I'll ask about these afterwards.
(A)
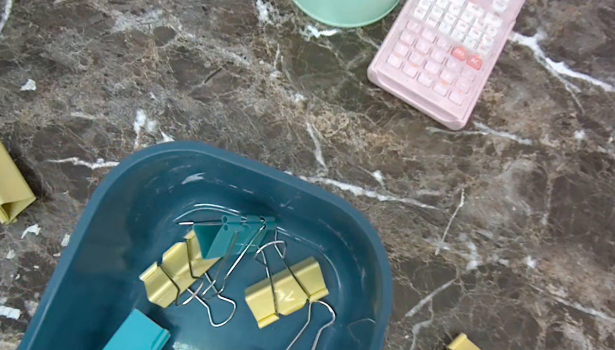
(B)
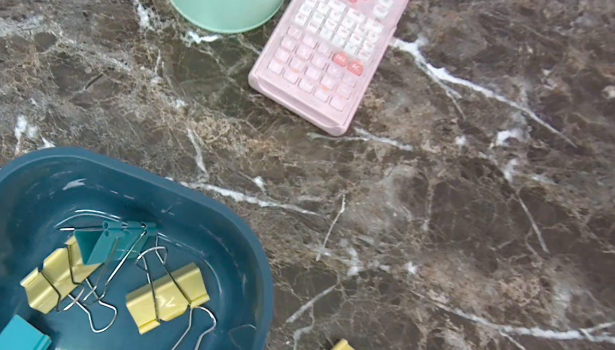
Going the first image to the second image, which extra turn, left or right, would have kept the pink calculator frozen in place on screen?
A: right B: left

B

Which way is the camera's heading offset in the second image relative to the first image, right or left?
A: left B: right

B

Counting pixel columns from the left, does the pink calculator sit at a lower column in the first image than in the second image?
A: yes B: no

B

